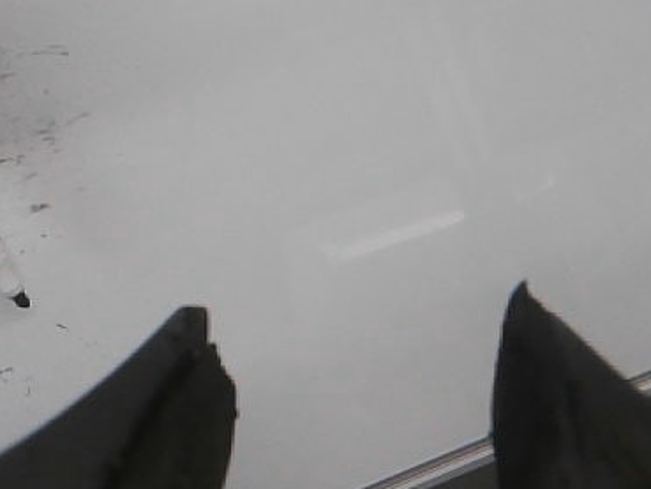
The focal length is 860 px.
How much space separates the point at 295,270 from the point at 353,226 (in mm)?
32

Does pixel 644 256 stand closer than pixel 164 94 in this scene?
No

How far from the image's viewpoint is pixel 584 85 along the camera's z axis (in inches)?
14.81

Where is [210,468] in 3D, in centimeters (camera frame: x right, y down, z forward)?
(-1.5, 2.9, 11.5)

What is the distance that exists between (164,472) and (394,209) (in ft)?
0.973

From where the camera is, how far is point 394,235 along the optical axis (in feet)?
1.283

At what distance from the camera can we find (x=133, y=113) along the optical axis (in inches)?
13.09

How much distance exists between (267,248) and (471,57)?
120 millimetres

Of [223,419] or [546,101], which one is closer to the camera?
[223,419]

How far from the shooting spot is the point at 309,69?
341mm

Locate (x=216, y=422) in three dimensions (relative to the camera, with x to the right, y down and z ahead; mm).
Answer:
(-14, 23, 116)

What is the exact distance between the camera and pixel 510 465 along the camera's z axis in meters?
0.121

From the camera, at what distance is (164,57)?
32.4 centimetres

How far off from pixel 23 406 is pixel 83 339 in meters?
0.041

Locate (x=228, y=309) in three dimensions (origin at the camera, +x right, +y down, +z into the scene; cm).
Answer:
(-4.3, 2.8, 38.8)

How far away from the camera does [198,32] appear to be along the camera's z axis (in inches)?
12.69

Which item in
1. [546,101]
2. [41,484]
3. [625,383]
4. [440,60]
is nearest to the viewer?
[41,484]

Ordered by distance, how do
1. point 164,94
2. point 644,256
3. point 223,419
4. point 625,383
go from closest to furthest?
point 625,383 → point 223,419 → point 164,94 → point 644,256

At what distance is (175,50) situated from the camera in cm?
32.4

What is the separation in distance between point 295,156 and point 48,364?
0.450ft

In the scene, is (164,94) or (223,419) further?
(164,94)

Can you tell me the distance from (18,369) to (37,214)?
2.90 inches

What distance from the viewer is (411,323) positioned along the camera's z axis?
41.9 centimetres
